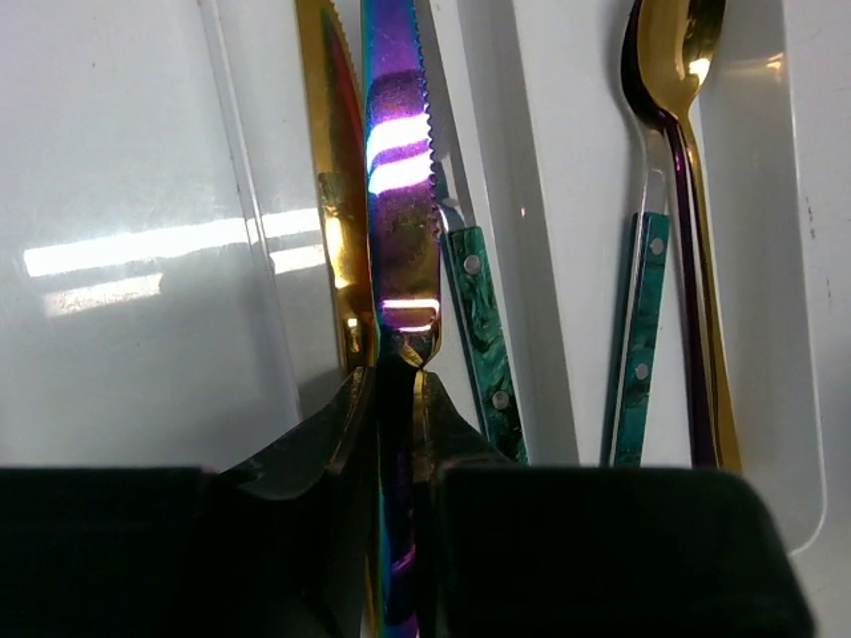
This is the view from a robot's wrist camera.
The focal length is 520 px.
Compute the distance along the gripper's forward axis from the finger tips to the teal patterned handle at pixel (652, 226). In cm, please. 6.6
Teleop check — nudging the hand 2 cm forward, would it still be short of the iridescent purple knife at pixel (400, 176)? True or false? True
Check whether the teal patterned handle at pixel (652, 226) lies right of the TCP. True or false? True
